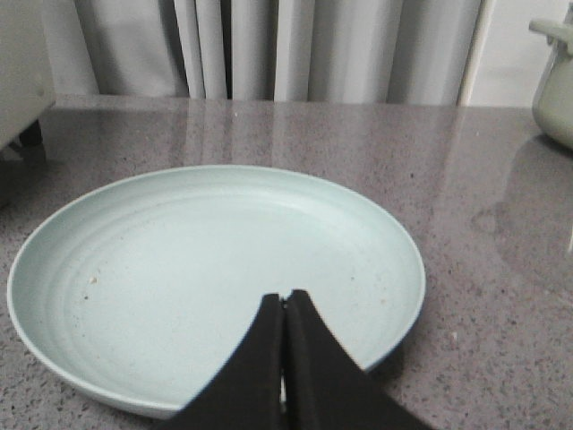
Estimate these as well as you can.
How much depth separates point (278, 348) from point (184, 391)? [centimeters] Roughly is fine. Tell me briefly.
10 cm farther.
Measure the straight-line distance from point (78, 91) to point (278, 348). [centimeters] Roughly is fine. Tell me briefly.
roughly 58 cm
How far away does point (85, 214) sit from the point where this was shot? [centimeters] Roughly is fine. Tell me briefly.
Looks like 26 cm.
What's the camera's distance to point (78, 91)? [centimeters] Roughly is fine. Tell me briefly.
Around 57 cm.
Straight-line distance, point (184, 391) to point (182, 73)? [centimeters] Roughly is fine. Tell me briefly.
Just about 49 cm.
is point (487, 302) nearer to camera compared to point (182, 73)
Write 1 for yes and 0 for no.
1
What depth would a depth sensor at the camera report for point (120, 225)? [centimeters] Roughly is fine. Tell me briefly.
Around 28 cm.
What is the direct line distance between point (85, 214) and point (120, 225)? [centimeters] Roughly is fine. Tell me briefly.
Around 2 cm.
